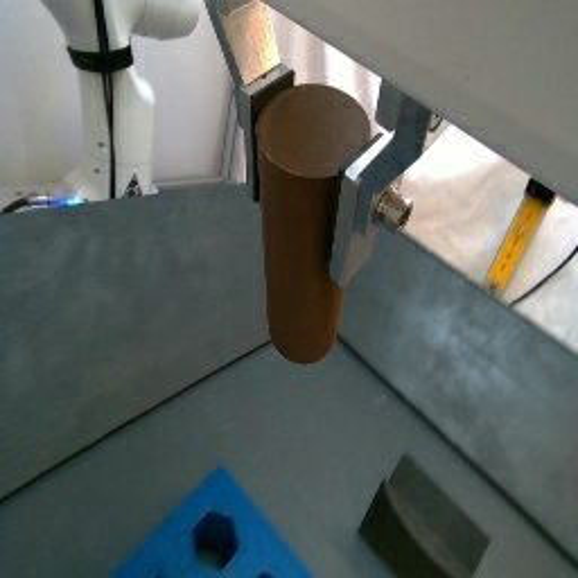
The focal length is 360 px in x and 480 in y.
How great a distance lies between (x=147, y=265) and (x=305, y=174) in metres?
0.39

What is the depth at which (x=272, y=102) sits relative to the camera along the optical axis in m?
0.13

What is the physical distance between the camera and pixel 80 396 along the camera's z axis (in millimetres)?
393

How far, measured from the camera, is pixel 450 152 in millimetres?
693

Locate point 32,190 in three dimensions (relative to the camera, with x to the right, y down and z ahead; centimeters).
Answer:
(-50.4, -15.3, 70.7)

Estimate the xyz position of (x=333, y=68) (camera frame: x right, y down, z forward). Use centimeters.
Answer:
(12.2, -40.0, 84.1)

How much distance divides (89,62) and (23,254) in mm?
240

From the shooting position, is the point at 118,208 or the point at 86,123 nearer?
the point at 118,208

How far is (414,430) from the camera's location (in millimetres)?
566

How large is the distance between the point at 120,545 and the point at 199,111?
2.823 feet

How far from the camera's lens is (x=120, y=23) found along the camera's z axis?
1.576ft

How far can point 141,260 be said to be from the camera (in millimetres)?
459

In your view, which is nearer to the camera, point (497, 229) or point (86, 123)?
point (86, 123)

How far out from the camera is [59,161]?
2.670ft

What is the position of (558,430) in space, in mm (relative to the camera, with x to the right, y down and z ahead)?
(413, 155, 523)

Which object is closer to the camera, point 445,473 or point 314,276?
point 314,276

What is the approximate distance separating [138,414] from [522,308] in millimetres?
683

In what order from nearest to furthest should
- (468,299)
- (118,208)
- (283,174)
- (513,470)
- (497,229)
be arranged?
(283,174)
(118,208)
(513,470)
(468,299)
(497,229)

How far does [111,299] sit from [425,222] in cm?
61.8

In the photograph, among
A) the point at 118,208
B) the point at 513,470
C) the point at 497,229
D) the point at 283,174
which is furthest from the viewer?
the point at 497,229

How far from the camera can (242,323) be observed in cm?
56.8

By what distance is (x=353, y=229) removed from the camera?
12.0cm

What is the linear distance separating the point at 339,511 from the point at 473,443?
25.5 centimetres
